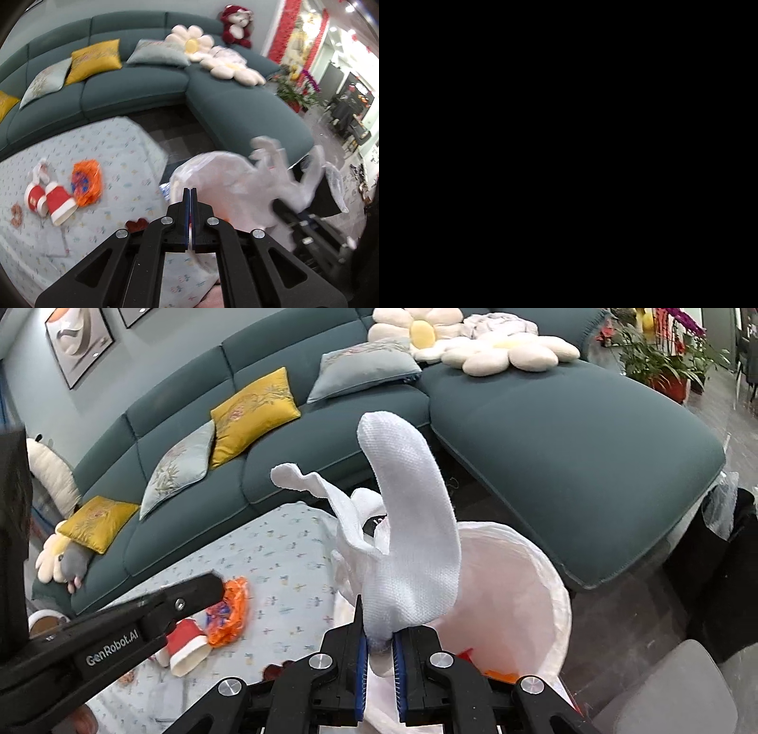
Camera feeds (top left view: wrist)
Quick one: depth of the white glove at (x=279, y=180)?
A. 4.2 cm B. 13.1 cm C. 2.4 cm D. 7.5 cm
B.
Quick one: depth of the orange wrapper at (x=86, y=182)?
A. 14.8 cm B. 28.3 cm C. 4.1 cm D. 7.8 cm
B.
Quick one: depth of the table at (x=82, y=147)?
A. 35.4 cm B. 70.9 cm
A.
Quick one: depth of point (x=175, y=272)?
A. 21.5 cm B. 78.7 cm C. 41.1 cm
A.
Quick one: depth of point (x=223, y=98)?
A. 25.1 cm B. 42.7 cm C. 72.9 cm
C.
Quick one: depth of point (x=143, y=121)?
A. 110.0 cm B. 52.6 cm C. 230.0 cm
A.
